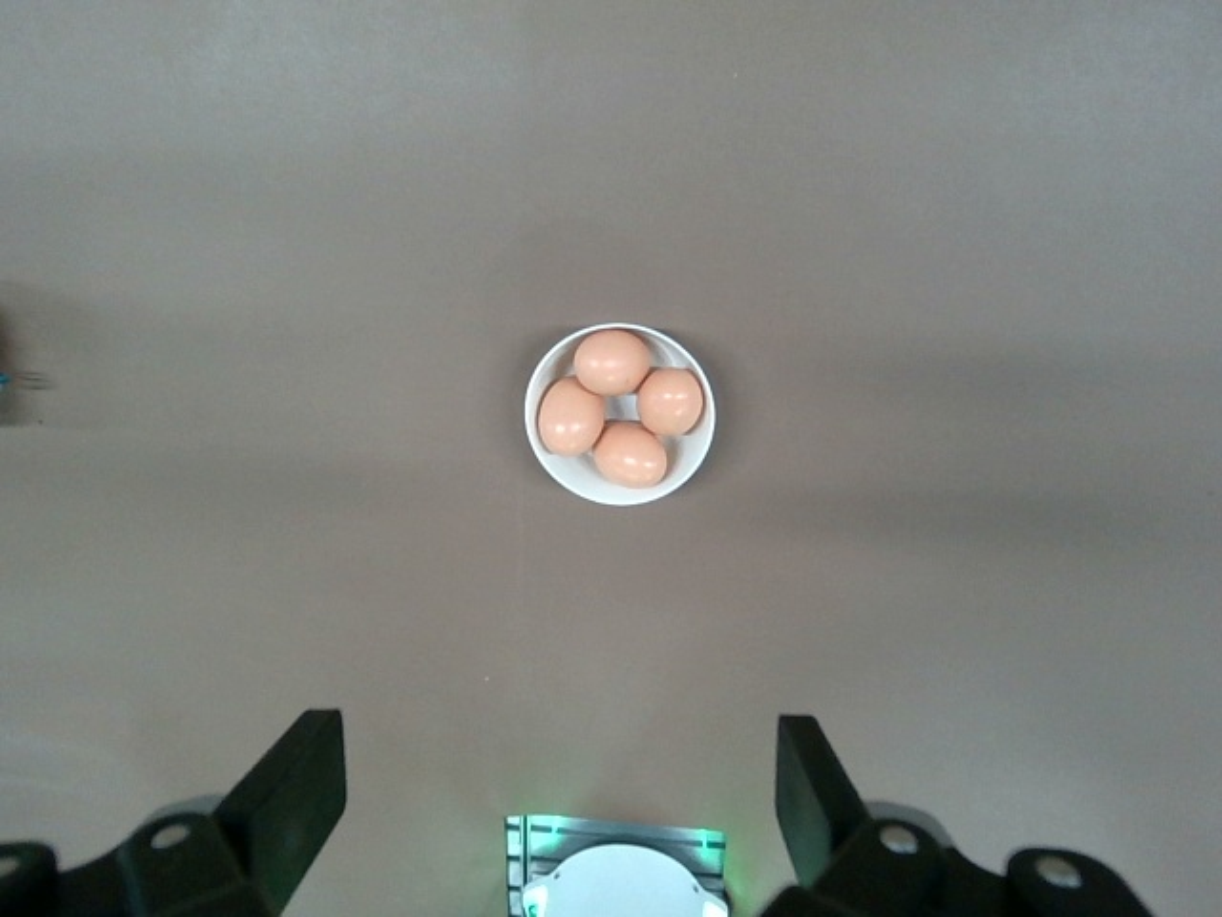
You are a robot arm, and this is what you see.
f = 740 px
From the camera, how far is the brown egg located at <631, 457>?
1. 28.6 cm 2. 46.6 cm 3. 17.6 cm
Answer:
2
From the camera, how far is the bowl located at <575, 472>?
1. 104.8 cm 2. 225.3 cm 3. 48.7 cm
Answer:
3
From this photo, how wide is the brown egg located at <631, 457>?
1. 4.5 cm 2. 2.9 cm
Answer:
1
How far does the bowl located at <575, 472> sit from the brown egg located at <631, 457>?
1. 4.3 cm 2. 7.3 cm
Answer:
1
